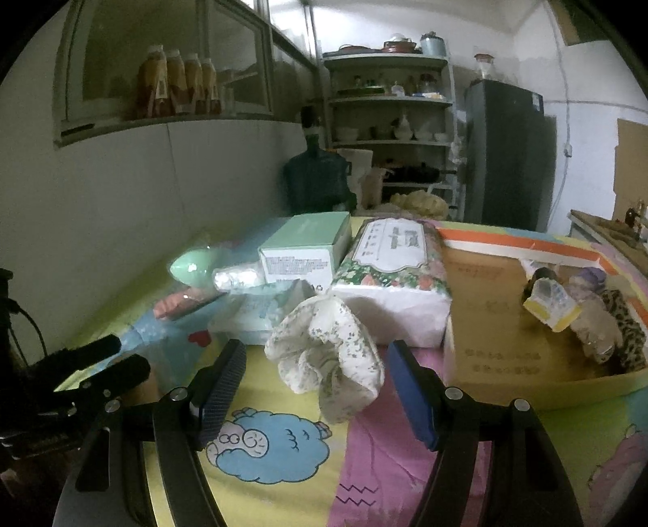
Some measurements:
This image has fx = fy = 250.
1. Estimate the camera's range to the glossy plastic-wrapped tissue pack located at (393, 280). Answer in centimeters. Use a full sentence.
Relative to the camera, the glossy plastic-wrapped tissue pack located at (393, 280) sits at a depth of 15.7 centimeters.
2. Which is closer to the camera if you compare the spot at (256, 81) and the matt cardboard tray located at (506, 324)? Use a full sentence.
Between the spot at (256, 81) and the matt cardboard tray located at (506, 324), the one that comes first in depth is the matt cardboard tray located at (506, 324).
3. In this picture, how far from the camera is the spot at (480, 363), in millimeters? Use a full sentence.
The camera is separated from the spot at (480, 363) by 147 millimeters.
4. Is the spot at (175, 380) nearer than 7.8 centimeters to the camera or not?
Nope.
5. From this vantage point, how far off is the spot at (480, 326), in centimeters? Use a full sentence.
The z-distance from the camera to the spot at (480, 326) is 17.7 centimeters.
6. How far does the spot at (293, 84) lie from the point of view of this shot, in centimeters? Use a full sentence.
In camera coordinates, the spot at (293, 84) has a depth of 128.0 centimeters.
